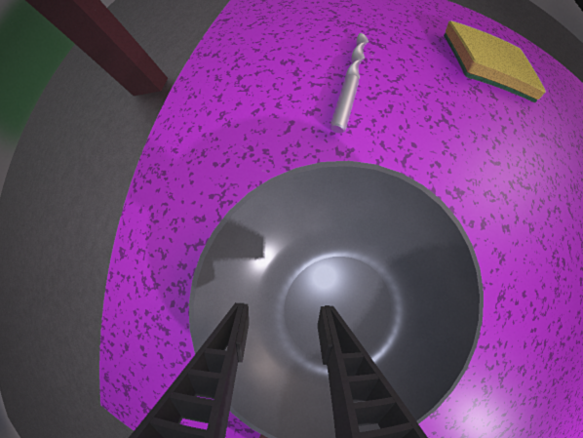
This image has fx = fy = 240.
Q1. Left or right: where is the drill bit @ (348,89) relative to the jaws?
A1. right

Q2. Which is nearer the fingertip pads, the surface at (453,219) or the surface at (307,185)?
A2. surface at (307,185)

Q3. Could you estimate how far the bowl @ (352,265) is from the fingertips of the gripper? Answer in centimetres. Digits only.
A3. 5.7

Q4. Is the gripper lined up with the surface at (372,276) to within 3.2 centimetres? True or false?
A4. False.

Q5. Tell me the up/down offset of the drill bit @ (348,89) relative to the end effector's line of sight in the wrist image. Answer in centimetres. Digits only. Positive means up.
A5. 11.3

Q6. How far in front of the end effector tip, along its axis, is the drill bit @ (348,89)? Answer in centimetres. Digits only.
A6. 9.7

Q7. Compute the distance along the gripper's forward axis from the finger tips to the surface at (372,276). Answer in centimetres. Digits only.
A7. 3.4

